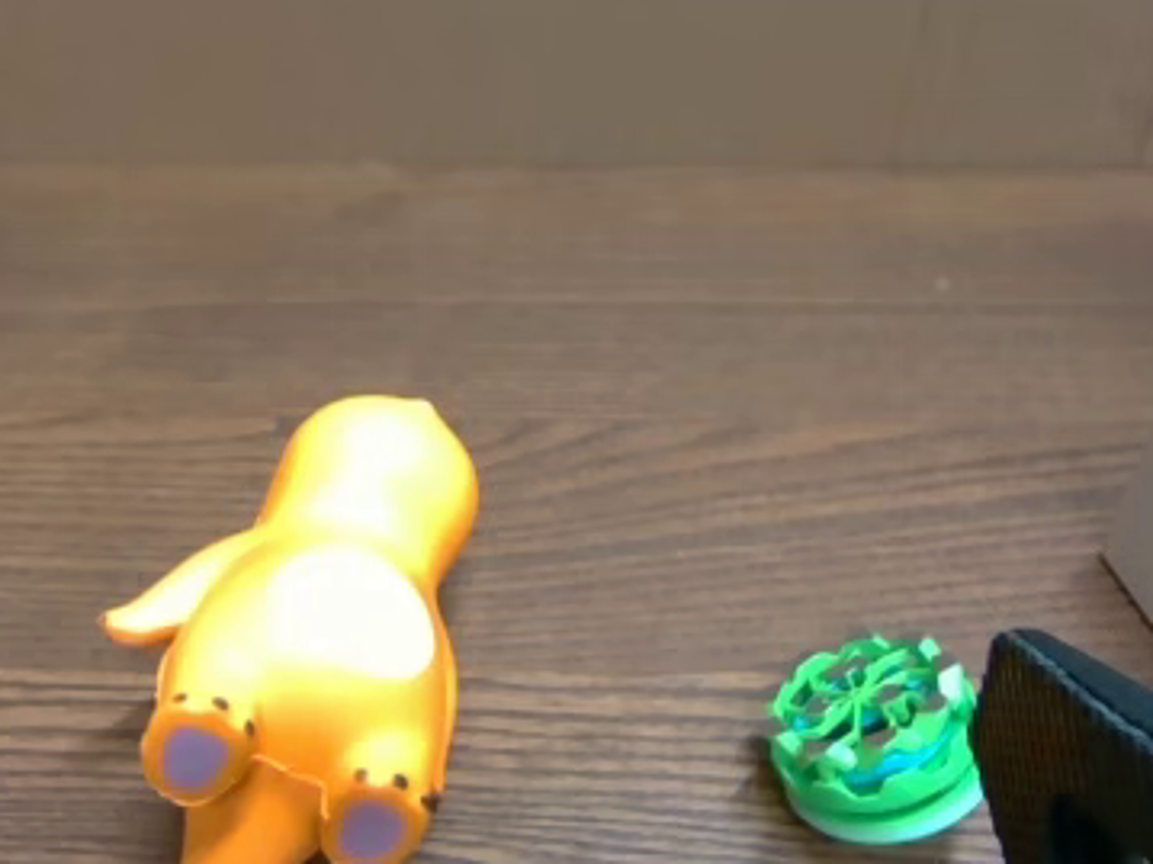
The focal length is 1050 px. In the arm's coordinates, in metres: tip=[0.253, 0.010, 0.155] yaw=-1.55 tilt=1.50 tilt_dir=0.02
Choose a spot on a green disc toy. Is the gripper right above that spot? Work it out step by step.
Green disc toy: pixel (875, 705)
Spot straight below the gripper: below the picture
Error right in the picture ≈ 0.096 m
Error up in the picture ≈ 0.101 m
Picture right, in the arm's axes = (cos(yaw), sin(yaw)) = (cos(-1.55), sin(-1.55)) = (0.021, -1.000)
Picture up, in the arm's axes = (-sin(yaw), cos(yaw)) = (1.000, 0.021)
Move = error right × picture right + error up × picture up = 0.096 × (0.021, -1.000) + 0.101 × (1.000, 0.021) = (0.103, -0.094) m
Target = tip + move = (0.253, 0.010) + (0.103, -0.094) = (0.356, -0.084) m
Length of the move = √(0.103² + (-0.094)²) = 0.139 m
Lined up (within 0.02 m)? 0.139 ≥ 0.02, so no
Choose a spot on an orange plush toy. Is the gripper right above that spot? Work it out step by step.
Orange plush toy: pixel (297, 740)
Spot straight below the gripper: below the picture
Error right in the picture ≈ -0.035 m
Error up in the picture ≈ 0.071 m
Picture right, in the arm's axes = (cos(yaw), sin(yaw)) = (cos(-1.55), sin(-1.55)) = (0.021, -1.000)
Picture up, in the arm's axes = (-sin(yaw), cos(yaw)) = (1.000, 0.021)
Move = error right × picture right + error up × picture up = -0.035 × (0.021, -1.000) + 0.071 × (1.000, 0.021) = (0.070, 0.036) m
Target = tip + move = (0.253, 0.010) + (0.070, 0.036) = (0.323, 0.046) m
Length of the move = √(0.070² + 0.036²) = 0.079 m
Lined up (within 0.02 m)? 0.079 ≥ 0.02, so no
